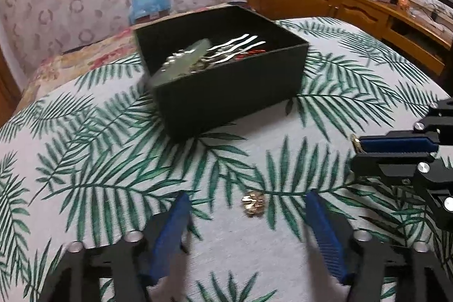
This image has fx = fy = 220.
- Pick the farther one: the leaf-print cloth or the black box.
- the black box
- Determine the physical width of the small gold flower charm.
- 1.4 cm
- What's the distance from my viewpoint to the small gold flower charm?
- 13.3 cm
